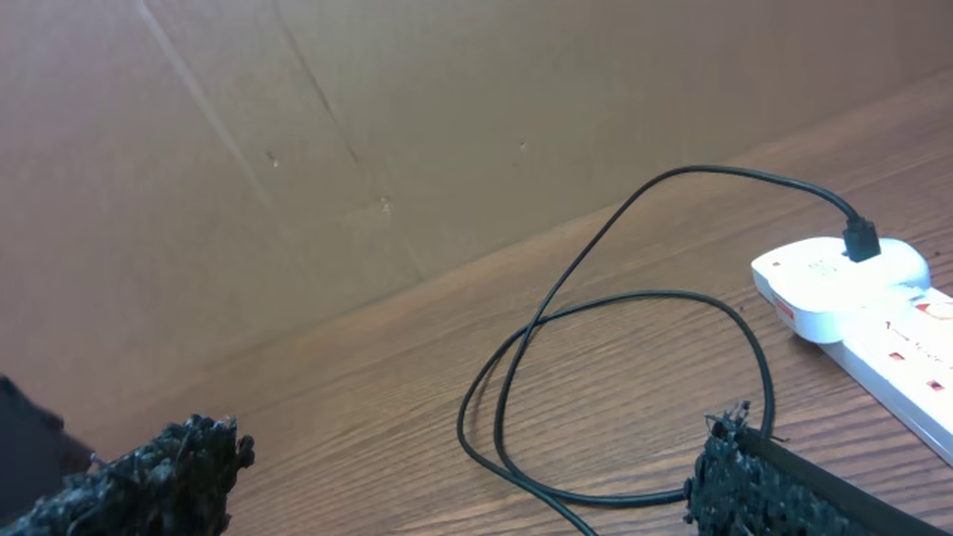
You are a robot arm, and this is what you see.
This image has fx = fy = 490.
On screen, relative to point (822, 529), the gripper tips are higher.
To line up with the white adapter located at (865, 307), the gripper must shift right.
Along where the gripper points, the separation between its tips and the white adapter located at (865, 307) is 0.156 metres.
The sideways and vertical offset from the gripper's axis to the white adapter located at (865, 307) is 0.212 metres right and 0.057 metres down.
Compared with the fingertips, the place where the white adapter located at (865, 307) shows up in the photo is higher.
